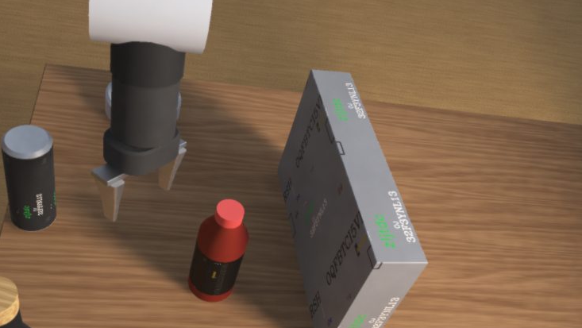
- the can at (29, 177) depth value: 63.1 cm
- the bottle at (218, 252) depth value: 62.8 cm
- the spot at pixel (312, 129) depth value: 74.0 cm
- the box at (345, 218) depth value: 62.7 cm
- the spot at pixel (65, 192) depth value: 75.4 cm
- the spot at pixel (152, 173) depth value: 81.5 cm
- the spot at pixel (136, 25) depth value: 46.0 cm
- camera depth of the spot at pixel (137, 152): 53.9 cm
